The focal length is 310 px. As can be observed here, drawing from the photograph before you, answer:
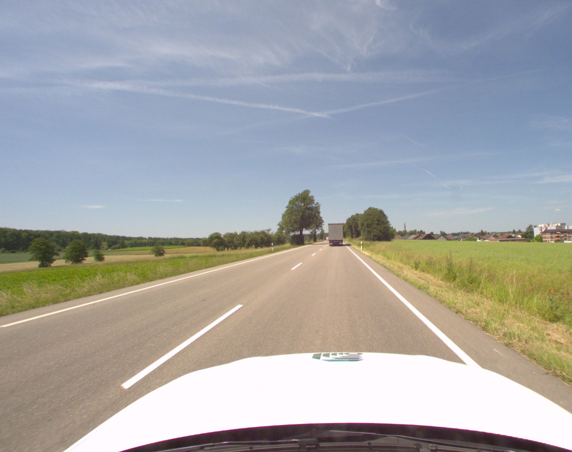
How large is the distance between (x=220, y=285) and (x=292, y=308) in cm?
447

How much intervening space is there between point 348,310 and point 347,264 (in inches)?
445

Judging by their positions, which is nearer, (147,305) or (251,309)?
(251,309)

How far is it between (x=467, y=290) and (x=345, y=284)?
4.05 metres

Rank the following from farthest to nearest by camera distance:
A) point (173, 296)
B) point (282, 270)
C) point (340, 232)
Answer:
point (340, 232), point (282, 270), point (173, 296)

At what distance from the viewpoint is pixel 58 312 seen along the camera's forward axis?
749 centimetres

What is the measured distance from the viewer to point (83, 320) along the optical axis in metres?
6.65

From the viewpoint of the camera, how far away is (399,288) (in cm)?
870

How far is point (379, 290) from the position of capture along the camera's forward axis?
27.5 feet

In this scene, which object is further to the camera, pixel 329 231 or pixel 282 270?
pixel 329 231

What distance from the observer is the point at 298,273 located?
536 inches

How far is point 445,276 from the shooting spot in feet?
37.1

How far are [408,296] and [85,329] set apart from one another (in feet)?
21.9

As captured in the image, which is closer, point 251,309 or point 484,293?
point 251,309

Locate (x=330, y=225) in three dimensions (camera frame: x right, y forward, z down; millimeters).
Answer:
(8033, 52757, -91)

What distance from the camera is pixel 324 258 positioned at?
22549 mm

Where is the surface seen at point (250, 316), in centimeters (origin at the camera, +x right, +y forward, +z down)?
(-66, 626, 177)

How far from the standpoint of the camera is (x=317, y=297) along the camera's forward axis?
7.81 metres

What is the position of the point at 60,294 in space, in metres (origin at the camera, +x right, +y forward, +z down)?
(-7.06, 11.05, 2.18)

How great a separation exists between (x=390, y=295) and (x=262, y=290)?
149 inches

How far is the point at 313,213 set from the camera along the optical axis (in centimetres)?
7716

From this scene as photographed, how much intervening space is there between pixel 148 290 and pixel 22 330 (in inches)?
165

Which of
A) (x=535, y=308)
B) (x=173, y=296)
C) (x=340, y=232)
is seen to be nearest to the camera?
(x=535, y=308)
